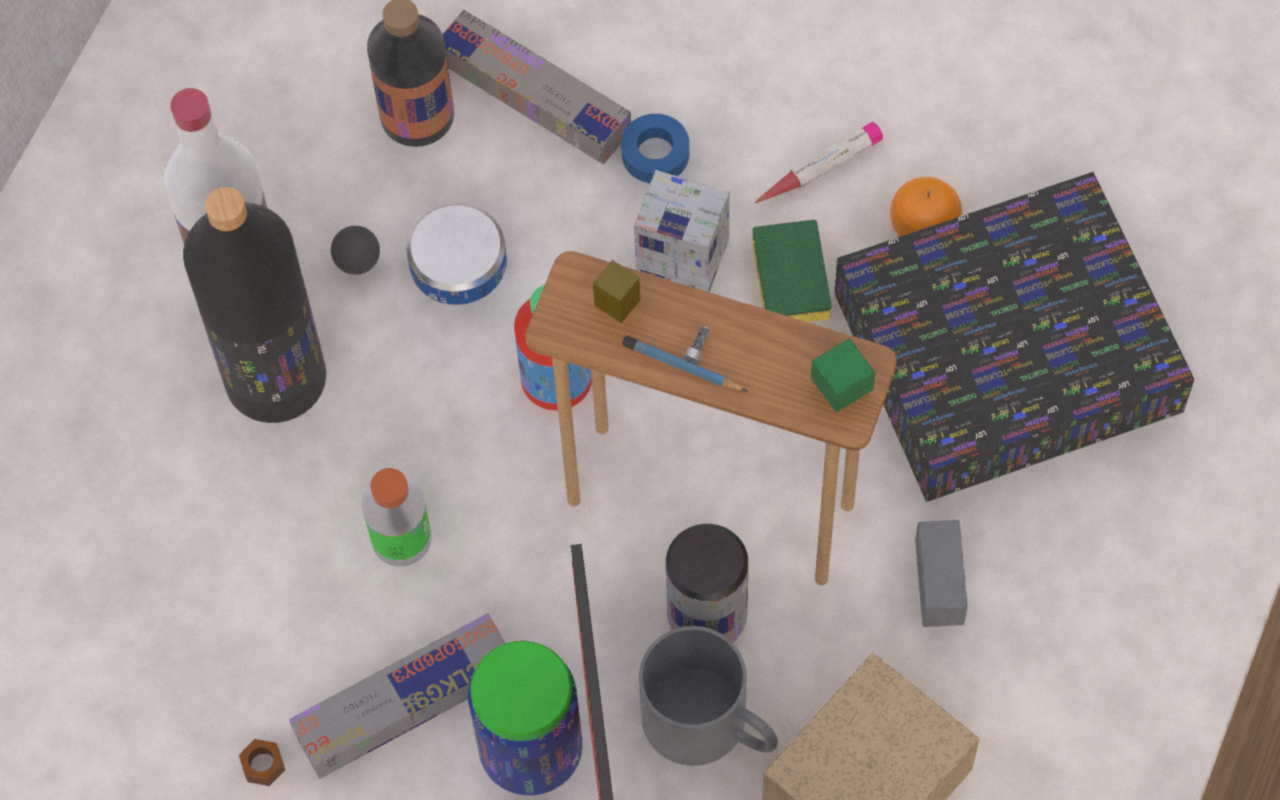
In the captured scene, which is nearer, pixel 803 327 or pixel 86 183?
pixel 803 327

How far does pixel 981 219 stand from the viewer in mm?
2680

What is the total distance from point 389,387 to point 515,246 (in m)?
0.17

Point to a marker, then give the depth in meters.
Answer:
(826, 160), 2.764 meters

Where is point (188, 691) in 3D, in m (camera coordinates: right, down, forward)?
(-0.370, 0.239, 2.589)

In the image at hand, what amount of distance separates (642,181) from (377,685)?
526 millimetres

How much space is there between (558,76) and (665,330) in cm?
47.4

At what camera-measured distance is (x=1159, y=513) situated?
263.7 centimetres

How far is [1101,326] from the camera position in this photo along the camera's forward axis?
263.5 centimetres

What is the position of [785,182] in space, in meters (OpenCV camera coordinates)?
(0.127, -0.190, 2.758)

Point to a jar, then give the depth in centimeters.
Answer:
(526, 718), 241.9 centimeters

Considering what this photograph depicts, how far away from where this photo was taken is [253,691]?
2.59 m

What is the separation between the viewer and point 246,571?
2.63 meters

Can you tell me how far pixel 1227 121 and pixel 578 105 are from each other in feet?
1.88

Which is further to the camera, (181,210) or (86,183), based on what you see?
(86,183)

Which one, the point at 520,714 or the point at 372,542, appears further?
the point at 372,542

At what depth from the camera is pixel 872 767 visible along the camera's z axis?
8.090 feet

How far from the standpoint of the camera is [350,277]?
108.10 inches

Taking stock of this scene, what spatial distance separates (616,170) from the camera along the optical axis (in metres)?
2.79
